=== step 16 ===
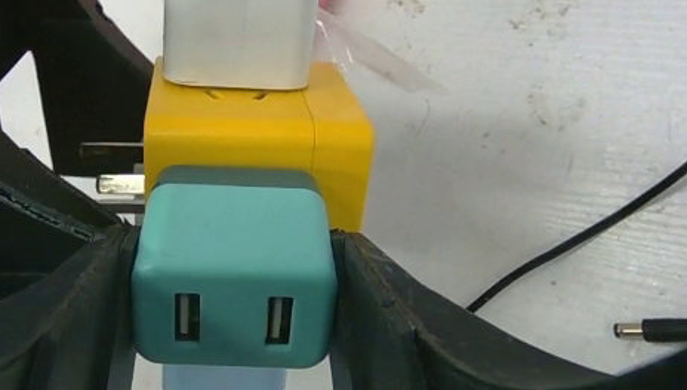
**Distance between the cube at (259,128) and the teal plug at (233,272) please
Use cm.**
4.9cm

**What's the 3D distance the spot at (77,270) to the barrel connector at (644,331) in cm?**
20.6cm

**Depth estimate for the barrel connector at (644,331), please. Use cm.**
24.5cm

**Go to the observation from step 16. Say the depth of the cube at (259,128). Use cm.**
15.8cm

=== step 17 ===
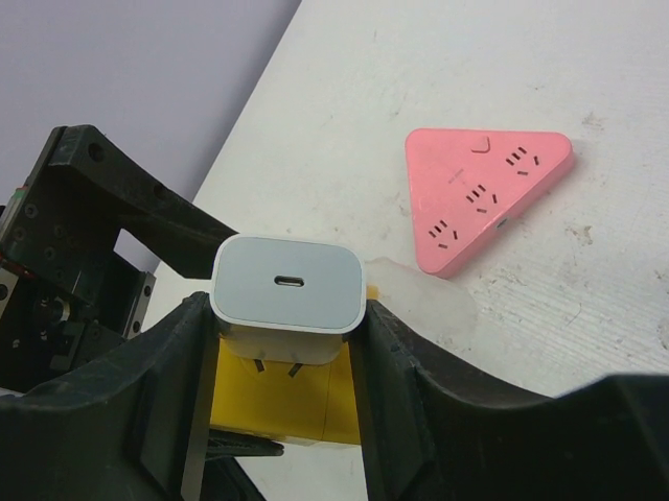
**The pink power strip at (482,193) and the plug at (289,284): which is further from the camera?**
the pink power strip

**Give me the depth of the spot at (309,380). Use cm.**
16.1cm

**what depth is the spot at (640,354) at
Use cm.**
31.5cm

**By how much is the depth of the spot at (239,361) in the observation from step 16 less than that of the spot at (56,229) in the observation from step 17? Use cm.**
4.4cm

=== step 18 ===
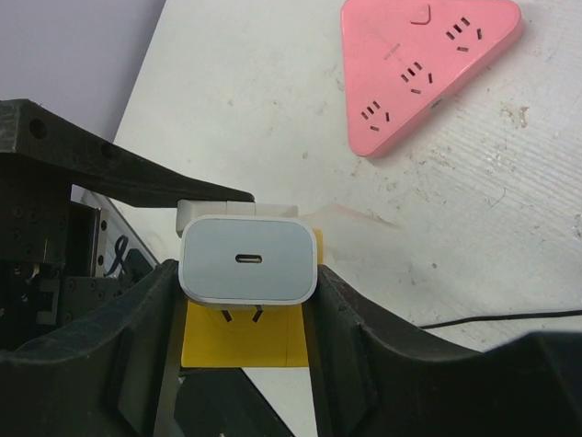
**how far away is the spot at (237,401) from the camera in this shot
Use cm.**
44.7cm

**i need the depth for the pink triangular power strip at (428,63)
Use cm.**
31.4cm

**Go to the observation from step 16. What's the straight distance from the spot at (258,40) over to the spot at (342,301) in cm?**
7.9cm

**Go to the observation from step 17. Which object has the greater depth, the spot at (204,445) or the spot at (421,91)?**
the spot at (421,91)

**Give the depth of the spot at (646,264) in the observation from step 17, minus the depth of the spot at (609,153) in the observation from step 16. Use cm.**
6.1cm

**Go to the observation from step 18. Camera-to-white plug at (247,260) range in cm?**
12.4cm

